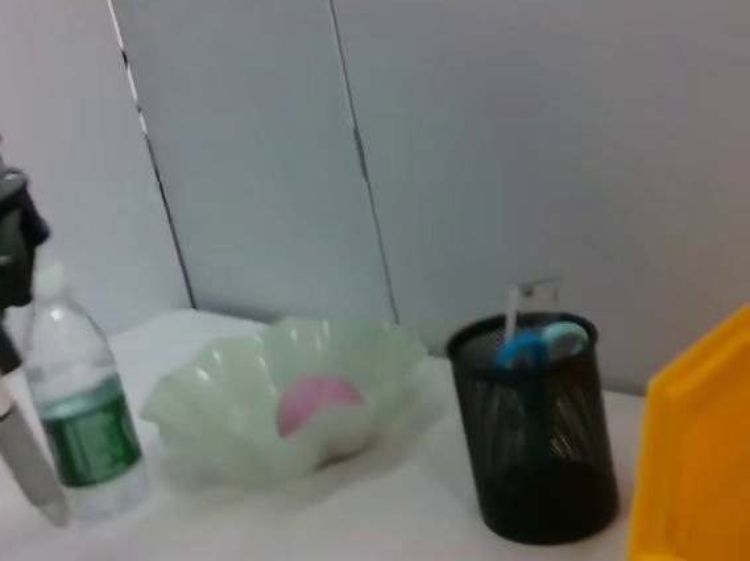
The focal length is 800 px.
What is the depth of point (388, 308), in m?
0.752
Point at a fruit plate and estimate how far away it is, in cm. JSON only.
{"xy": [224, 390], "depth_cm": 66.4}
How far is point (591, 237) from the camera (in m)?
0.556
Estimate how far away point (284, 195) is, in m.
0.824
